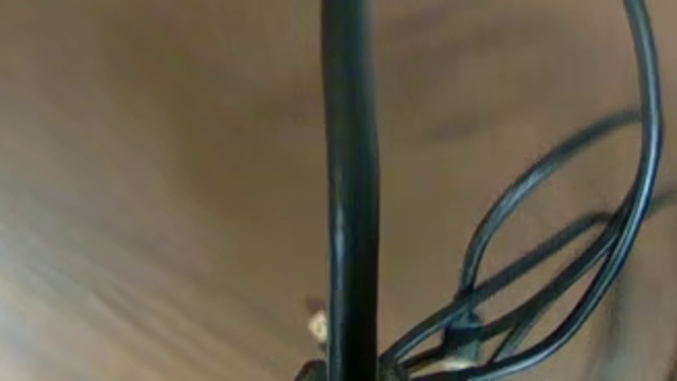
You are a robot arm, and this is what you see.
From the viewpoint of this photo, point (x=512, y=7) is 391 mm away.
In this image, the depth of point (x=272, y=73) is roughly 411 mm.
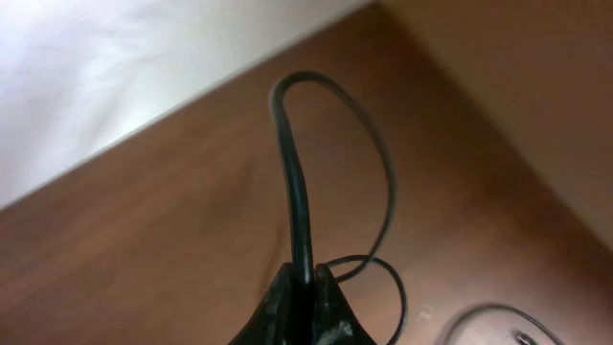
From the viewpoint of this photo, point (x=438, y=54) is 548 mm away.
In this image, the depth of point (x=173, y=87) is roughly 481 mm.
